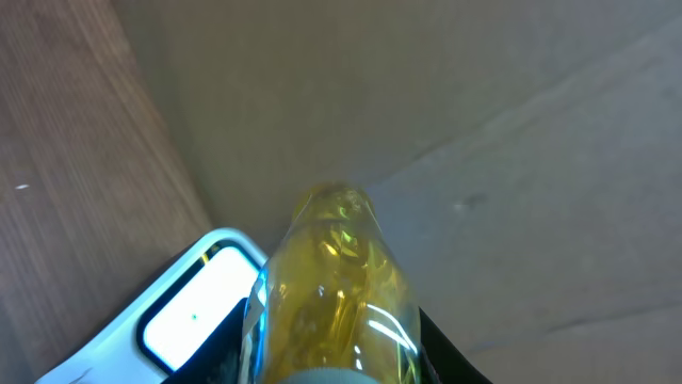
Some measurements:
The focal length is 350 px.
Along the camera's viewing axis, the spot at <211, 58> is 33.2 cm out.
The spot at <412, 219> lies at a distance from the spot at <76, 258> of about 23.5 cm.
The camera is separated from the spot at <650, 236> by 19.3 cm.
The scene depth at the spot at <76, 258> is 23.2 cm.
From the lens, the spot at <618, 68> is about 19.2 cm away.
The spot at <426, 164> lies at roughly 24.7 cm from the camera.
Seen from the camera, the spot at <412, 219> lies at a depth of 25.5 cm.
